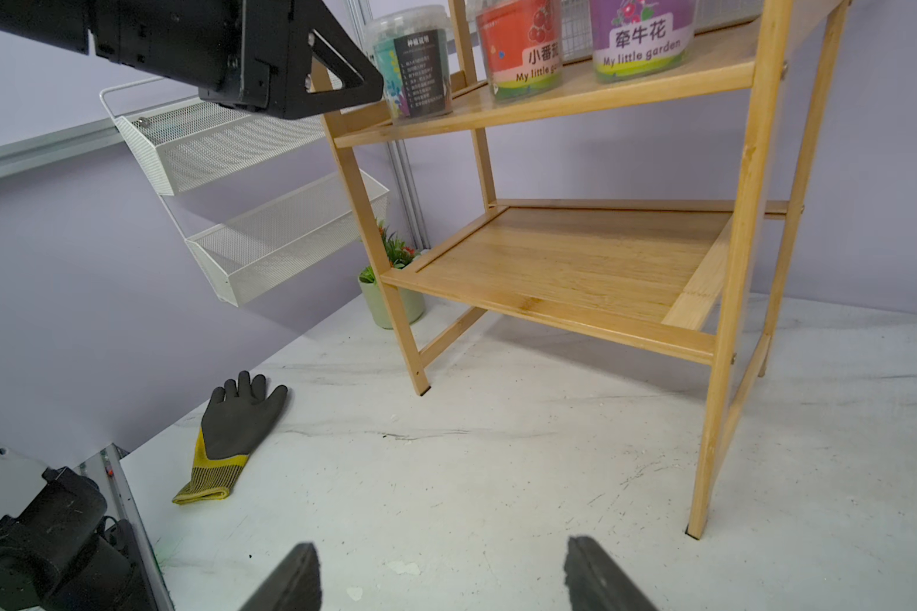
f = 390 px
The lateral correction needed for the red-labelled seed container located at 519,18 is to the right.
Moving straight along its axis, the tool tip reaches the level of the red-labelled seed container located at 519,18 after 25.3 centimeters.
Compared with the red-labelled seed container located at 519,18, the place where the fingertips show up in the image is lower.
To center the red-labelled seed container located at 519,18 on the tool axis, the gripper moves 4.9 centimeters right and 14.6 centimeters up.
